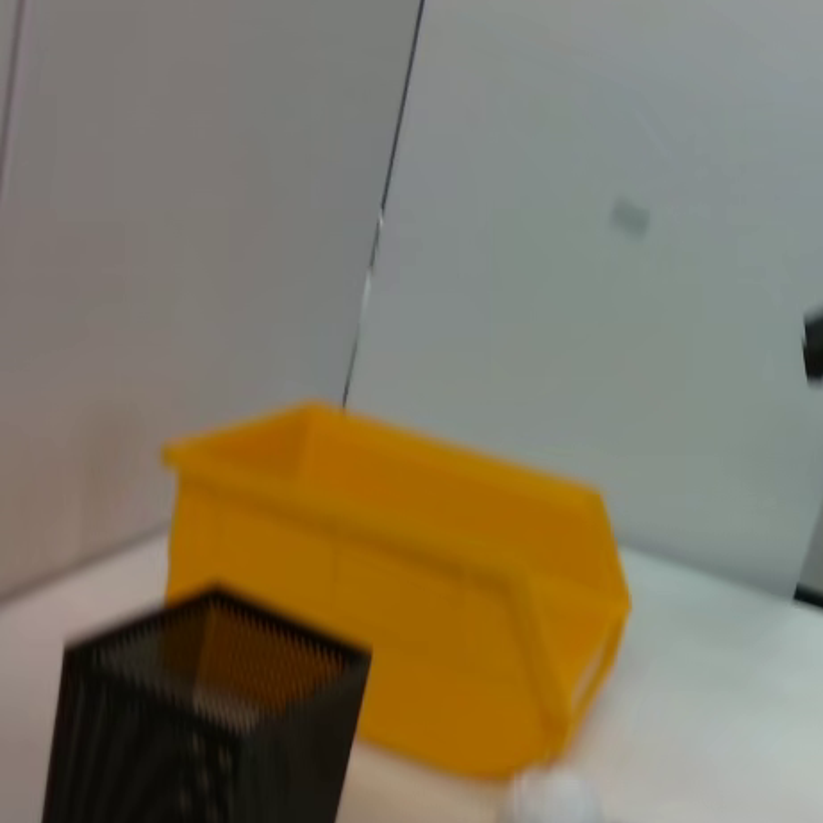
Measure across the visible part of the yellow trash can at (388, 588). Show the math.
True span ≈ 23.6 cm
Edge pixels: (174, 521), (612, 658)
Apparent span = sqrt((612 - 174)^2 + (658 - 521)^2) = 459 px
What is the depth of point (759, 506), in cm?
87.3
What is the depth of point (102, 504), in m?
0.64
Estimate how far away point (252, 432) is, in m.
0.58
